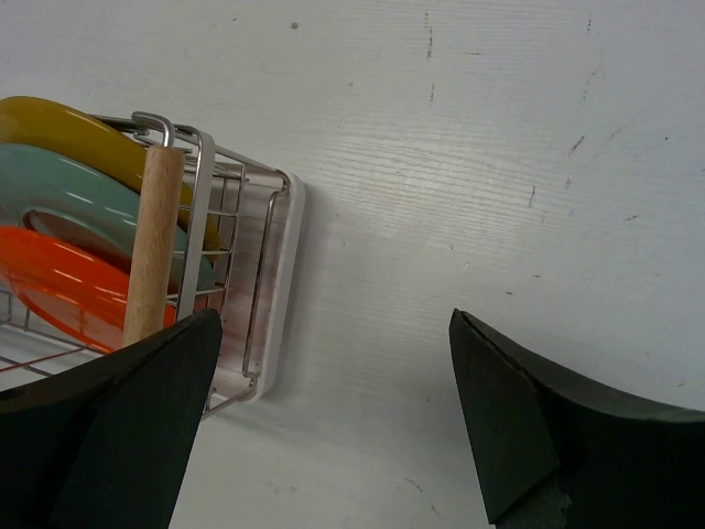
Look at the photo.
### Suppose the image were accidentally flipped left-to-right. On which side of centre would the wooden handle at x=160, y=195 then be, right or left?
right

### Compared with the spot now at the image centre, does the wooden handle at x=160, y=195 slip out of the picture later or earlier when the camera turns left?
later

